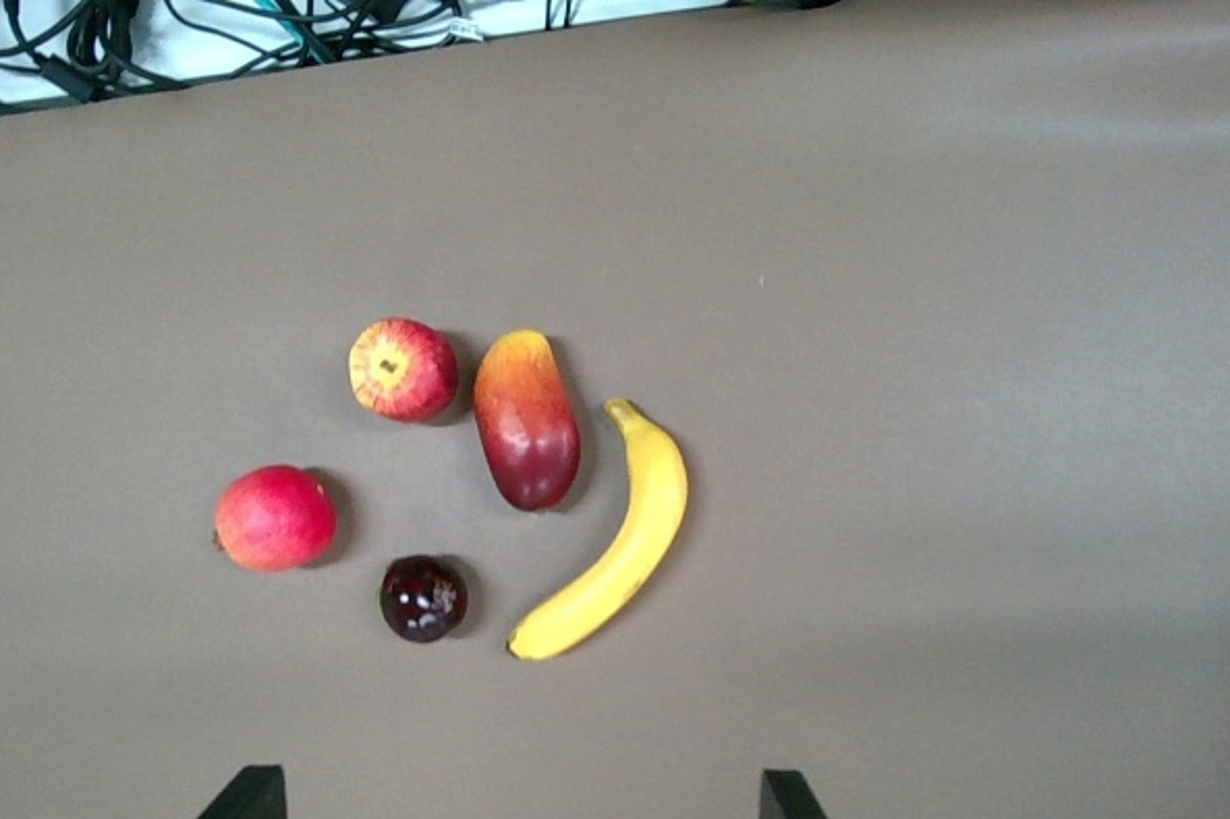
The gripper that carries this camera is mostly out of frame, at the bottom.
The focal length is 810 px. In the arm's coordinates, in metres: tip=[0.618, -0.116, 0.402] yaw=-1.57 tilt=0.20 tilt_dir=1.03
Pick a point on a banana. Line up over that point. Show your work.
Banana: at (596, 596)
Where the gripper would land: (658, 601)
Error right in the picture ≈ -0.038 m
Error up in the picture ≈ 0.008 m
Picture right, in the arm's axes = (cos(yaw), sin(yaw)) = (cos(-1.57), sin(-1.57)) = (0.001, -1.000)
Picture up, in the arm's axes = (-sin(yaw), cos(yaw)) = (1.000, 0.001)
Move = error right · picture right + error up · picture up = -0.038 · (0.001, -1.000) + 0.008 · (1.000, 0.001) = (0.008, 0.038) m
Target = tip + move = (0.618, -0.116) + (0.008, 0.038) = (0.626, -0.078) m
Length of the move = √(0.008² + 0.038²) = 0.039 m
Already lined up (within 0.02 m)? 0.039 ≥ 0.02, so no
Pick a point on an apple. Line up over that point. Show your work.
Apple: at (403, 361)
Where the gripper would land: (658, 601)
Error right in the picture ≈ -0.159 m
Error up in the picture ≈ 0.163 m
Picture right, in the arm's axes = (cos(yaw), sin(yaw)) = (cos(-1.57), sin(-1.57)) = (0.001, -1.000)
Picture up, in the arm's axes = (-sin(yaw), cos(yaw)) = (1.000, 0.001)
Move = error right · picture right + error up · picture up = -0.159 · (0.001, -1.000) + 0.163 · (1.000, 0.001) = (0.163, 0.159) m
Target = tip + move = (0.618, -0.116) + (0.163, 0.159) = (0.781, 0.043) m
Length of the move = √(0.163² + 0.159²) = 0.228 m
Already lined up (within 0.02 m)? 0.228 ≥ 0.02, so no
